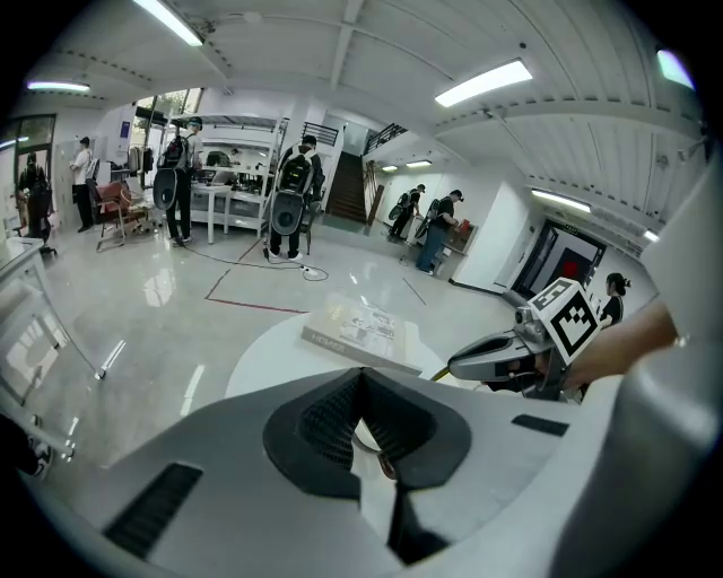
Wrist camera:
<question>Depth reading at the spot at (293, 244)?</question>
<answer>2.06 metres.</answer>
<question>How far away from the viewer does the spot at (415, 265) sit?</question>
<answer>3.68 metres.</answer>
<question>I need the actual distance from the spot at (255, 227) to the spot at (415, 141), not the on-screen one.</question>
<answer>3.94 metres.</answer>
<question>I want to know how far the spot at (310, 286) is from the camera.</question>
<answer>1.78 metres.</answer>
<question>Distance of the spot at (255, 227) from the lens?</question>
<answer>2.44 metres.</answer>
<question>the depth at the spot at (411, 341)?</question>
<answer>0.41 metres.</answer>
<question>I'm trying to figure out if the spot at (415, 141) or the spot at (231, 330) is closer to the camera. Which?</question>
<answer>The spot at (231, 330).</answer>
